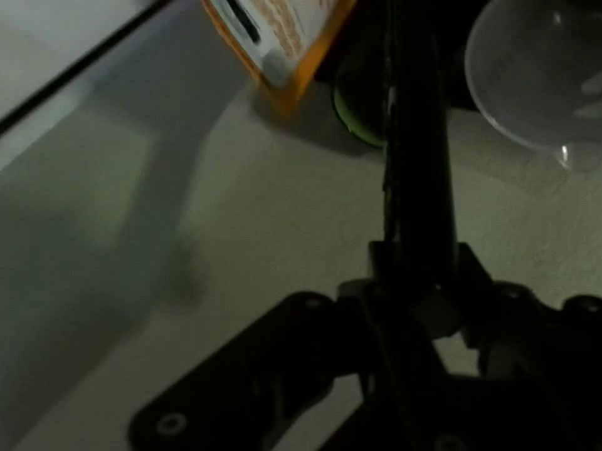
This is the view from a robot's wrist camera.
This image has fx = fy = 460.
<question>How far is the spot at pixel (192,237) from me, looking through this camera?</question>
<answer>about 47.8 cm</answer>
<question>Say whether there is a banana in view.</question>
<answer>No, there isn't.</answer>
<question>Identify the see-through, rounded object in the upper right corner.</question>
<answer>It is a clear plastic container, like a cup or jug.</answer>
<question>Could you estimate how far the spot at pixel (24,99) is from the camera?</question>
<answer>about 72.9 cm</answer>
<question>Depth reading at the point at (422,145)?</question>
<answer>about 16.4 cm</answer>
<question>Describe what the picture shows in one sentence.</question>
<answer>A dimly lit view of a dark gripper over a pale surface, with an orange and white packet, a dark item with a green rim and a clear plastic container near the top.</answer>
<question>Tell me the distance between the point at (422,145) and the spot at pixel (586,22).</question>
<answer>about 26.0 cm</answer>
